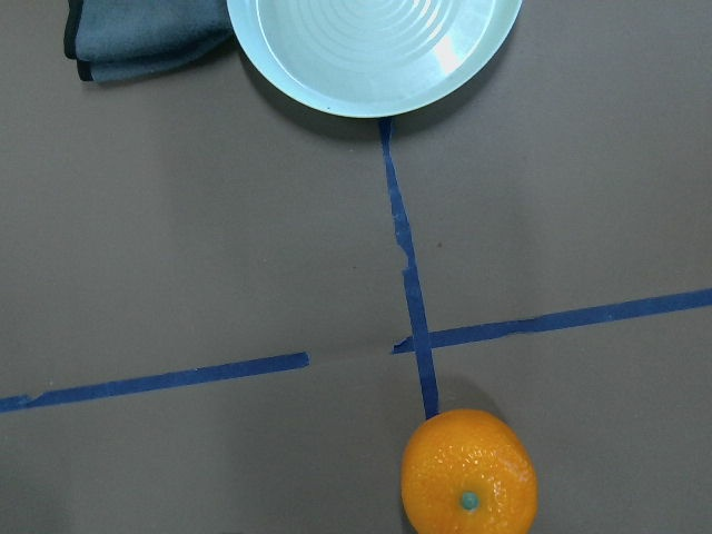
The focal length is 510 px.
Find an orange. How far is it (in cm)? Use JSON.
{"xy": [468, 477], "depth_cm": 25.6}
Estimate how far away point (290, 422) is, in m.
0.33
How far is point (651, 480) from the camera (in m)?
0.30
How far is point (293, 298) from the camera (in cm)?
32.8
